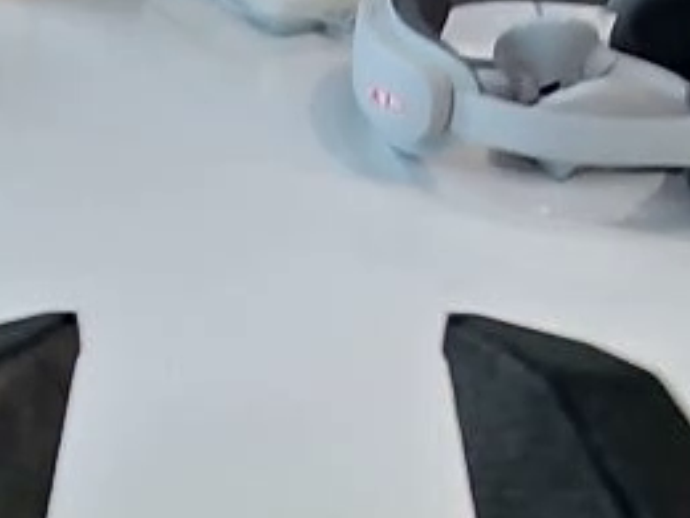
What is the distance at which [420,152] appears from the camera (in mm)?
469

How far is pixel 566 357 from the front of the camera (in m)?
0.081

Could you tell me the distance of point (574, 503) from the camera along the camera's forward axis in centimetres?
6.9

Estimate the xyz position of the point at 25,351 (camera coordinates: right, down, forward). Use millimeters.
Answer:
(-32, 9, 77)

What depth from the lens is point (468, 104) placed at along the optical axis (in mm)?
442

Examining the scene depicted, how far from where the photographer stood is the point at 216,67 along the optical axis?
0.548 metres

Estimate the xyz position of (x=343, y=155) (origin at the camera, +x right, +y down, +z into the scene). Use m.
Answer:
(-0.002, -0.061, 0.484)

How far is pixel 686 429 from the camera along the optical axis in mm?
71

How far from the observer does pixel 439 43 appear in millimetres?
446

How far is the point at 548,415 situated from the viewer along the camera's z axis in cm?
7.4

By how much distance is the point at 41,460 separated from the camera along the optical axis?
83 millimetres
